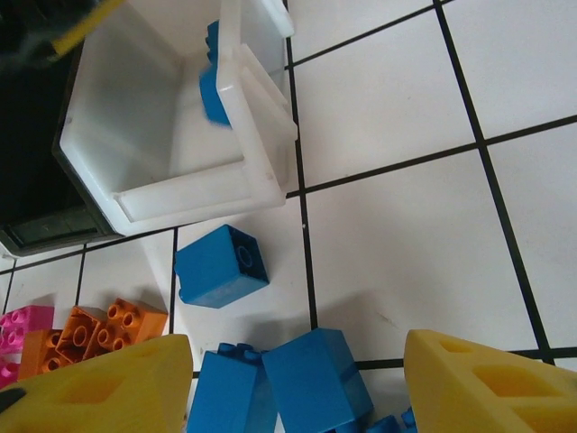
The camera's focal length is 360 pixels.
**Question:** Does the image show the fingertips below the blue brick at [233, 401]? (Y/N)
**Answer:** N.

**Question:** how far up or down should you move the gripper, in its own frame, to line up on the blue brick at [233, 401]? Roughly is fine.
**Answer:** Shift 8 centimetres down.

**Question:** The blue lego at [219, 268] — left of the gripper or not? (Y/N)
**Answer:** Y

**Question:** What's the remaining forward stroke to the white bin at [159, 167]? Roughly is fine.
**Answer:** About 19 centimetres, forward only.

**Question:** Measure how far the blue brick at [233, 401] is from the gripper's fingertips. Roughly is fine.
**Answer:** 9 centimetres, roughly.

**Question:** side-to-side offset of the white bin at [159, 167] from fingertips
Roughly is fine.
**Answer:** Close to 10 centimetres left.

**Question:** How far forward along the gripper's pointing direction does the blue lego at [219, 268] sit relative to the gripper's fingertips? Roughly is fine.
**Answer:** Roughly 9 centimetres ahead of the tips.

